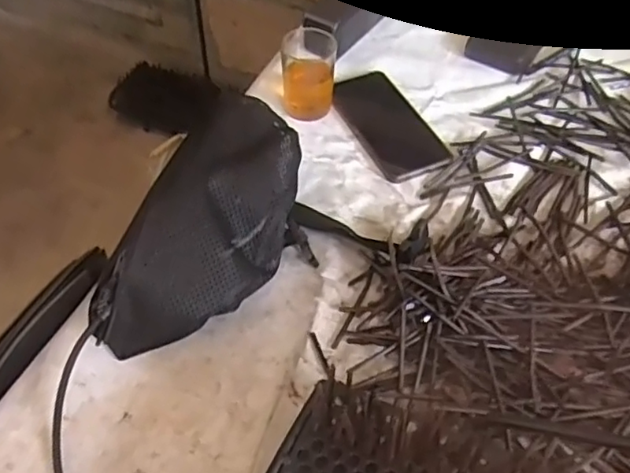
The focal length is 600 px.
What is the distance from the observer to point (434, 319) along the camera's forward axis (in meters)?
0.491

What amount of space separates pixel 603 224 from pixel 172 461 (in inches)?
17.36

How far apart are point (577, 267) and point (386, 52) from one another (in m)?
0.370

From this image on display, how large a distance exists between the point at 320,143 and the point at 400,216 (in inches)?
5.05

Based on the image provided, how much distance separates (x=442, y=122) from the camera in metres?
0.673

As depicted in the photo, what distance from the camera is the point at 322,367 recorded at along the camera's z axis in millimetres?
479

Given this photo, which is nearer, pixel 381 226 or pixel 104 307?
pixel 104 307

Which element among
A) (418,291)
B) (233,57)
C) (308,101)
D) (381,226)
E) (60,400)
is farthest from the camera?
(233,57)

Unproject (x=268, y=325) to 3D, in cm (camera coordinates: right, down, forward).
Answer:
(-3.9, 7.5, 50.7)

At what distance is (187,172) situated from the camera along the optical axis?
478mm

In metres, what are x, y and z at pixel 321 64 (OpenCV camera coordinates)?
(0.007, -0.184, 0.648)

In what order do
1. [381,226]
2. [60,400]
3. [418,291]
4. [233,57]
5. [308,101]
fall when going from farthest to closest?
1. [233,57]
2. [308,101]
3. [381,226]
4. [418,291]
5. [60,400]

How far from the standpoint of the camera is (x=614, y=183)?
613 millimetres

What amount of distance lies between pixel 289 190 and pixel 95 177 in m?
1.096

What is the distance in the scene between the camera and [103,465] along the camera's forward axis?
16.85 inches

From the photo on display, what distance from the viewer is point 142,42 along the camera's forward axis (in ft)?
5.273

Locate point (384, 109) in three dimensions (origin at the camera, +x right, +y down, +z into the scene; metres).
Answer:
(0.079, -0.145, 0.689)

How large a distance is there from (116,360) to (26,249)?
0.949 metres

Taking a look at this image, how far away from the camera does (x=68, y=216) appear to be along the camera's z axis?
4.563ft

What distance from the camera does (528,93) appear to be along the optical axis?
70.3 cm

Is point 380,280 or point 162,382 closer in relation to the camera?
point 162,382

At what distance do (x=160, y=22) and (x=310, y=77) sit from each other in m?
1.134

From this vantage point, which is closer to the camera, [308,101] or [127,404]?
[127,404]
